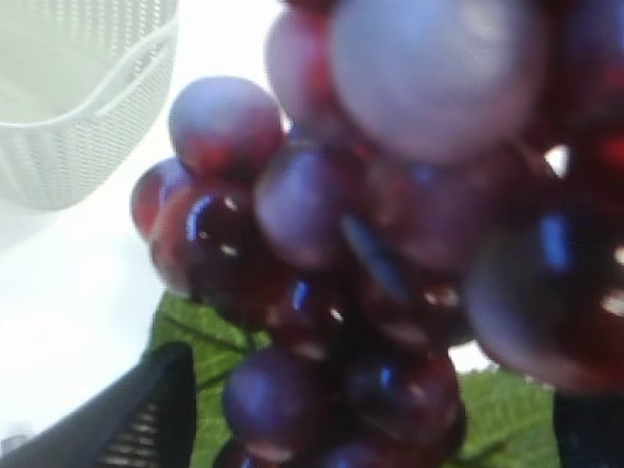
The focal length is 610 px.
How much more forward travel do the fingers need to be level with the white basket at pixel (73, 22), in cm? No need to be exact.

34cm ahead.

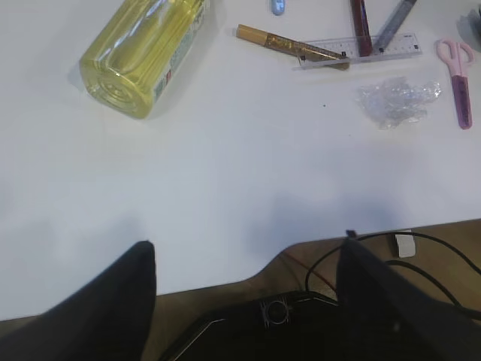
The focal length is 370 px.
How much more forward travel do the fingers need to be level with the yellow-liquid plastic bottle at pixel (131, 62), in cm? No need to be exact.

20cm ahead.

